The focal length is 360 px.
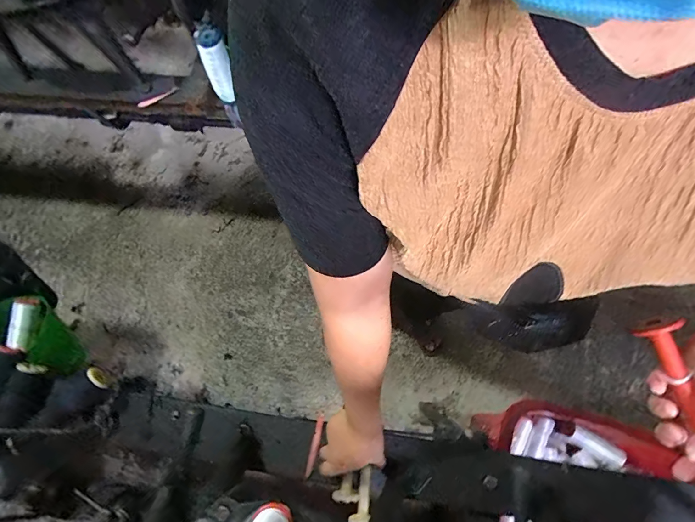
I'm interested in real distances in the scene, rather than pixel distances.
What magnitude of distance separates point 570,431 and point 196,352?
1.156 metres

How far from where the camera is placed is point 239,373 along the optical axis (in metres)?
1.258

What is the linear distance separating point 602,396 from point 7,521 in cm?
143.7

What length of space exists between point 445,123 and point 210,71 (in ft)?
2.232

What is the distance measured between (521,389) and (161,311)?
130.0 cm

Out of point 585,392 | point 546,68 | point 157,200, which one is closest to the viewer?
point 546,68

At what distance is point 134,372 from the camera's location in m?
1.259

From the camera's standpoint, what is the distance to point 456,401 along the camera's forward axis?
119.9 centimetres

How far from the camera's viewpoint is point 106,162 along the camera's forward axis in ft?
4.919

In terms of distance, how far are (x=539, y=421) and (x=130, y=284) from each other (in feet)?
4.646

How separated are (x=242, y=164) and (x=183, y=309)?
627 millimetres

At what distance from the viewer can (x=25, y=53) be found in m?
0.818

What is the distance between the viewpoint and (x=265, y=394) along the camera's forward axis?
122.7 centimetres

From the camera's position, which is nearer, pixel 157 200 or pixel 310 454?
pixel 310 454

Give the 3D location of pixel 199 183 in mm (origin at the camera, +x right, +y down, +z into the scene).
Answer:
(-593, -313, 1456)

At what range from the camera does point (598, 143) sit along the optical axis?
0.628 feet

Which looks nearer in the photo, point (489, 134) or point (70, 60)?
point (489, 134)

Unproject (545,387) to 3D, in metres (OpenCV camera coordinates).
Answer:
(0.656, 0.417, 1.200)

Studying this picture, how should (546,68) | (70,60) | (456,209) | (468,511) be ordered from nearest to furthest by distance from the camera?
(546,68), (456,209), (468,511), (70,60)

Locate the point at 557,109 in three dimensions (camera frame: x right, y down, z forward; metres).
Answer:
(0.104, -0.075, 0.180)

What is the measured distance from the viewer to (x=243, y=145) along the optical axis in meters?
1.527

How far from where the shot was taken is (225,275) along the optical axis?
137.0cm

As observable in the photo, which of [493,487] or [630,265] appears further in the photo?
[493,487]
